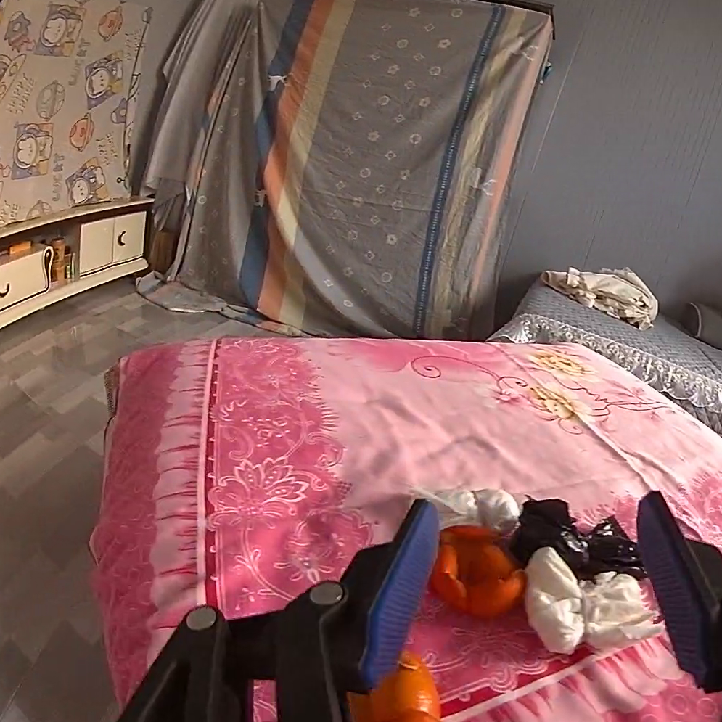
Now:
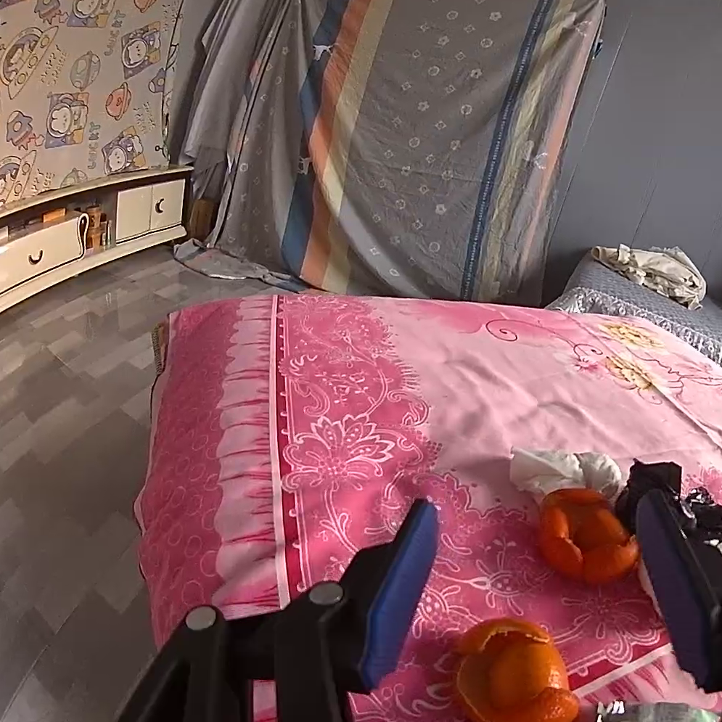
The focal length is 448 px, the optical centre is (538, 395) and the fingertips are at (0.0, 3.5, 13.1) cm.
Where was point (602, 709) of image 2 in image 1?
out of view
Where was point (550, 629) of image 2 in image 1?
[437, 657]
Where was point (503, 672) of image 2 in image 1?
[376, 694]
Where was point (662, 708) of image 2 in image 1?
out of view
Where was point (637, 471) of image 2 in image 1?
[528, 508]
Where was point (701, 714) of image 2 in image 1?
out of view
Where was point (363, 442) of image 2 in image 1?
[279, 483]
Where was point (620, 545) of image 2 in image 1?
[501, 580]
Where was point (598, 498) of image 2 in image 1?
[488, 534]
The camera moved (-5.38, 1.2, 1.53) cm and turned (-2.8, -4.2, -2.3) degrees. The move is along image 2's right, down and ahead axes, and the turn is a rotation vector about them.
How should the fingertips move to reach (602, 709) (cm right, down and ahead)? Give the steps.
Same point in image 1: out of view, so can't triangulate
Depth by eye ≈ 15.5 cm
Right of the camera ≈ 2.8 cm
Down from the camera ≈ 13.4 cm
From the fingertips = (right, down, depth) − fingertips = (2.8, 13.4, 15.5) − (0.0, 3.5, 13.1) = (2.8, 9.9, 2.4) cm
Between the fingers? no
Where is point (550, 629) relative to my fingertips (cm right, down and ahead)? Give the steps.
Same point in image 1: (437, 657)
Lens distortion: too large to triangulate
Depth by eye ≈ 21.5 cm
Right of the camera ≈ 0.7 cm
Down from the camera ≈ 12.4 cm
From the fingertips = (right, down, depth) − fingertips = (0.7, 12.4, 21.5) − (0.0, 3.5, 13.1) = (0.7, 8.9, 8.4) cm
Between the fingers? no
